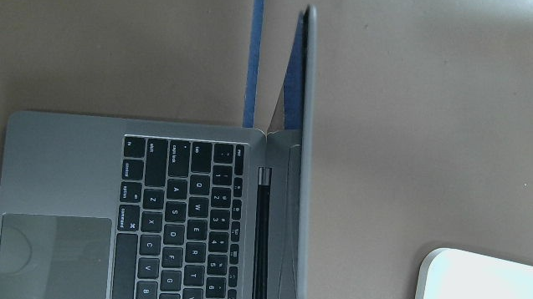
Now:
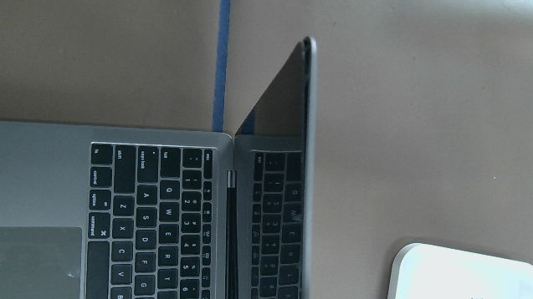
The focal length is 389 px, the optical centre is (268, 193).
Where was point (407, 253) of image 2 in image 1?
[435, 257]
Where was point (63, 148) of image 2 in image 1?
[96, 140]
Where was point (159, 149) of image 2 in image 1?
[191, 143]
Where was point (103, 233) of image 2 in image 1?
[132, 226]
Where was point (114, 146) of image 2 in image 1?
[146, 139]
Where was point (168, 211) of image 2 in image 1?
[197, 207]
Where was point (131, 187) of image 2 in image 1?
[162, 181]
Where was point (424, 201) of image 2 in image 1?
[453, 206]
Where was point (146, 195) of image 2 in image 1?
[176, 189]
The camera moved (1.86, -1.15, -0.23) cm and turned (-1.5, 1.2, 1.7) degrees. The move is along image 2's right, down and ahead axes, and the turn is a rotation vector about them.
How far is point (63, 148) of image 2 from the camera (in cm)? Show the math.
Same point in image 1: (96, 140)
Lens distortion: small
Without the rotation = (96, 140) rotated by (1.5, -1.2, -1.7) degrees = (84, 134)
Shift in x = 84 - 63 = 21 px
Pixels from centre = 84 - 268 = -184 px
Depth = (focal length × move right - pixels from centre × move ahead) / shift = (389 × 1.86 - (-184) × (-0.23)) / 21 = (723.54 - 42.32) / 21 = 681.22 / 21 = 32.4 cm
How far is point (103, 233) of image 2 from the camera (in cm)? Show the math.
Same point in image 1: (132, 226)
Lens distortion: small
Without the rotation = (132, 226) rotated by (1.5, -1.2, -1.7) degrees = (124, 220)
Shift in x = 124 - 103 = 21 px
Pixels from centre = 124 - 268 = -144 px
Depth = (focal length × move right - pixels from centre × move ahead) / shift = (389 × 1.86 - (-144) × (-0.23)) / 21 = (723.54 - 33.12) / 21 = 690.42 / 21 = 32.9 cm
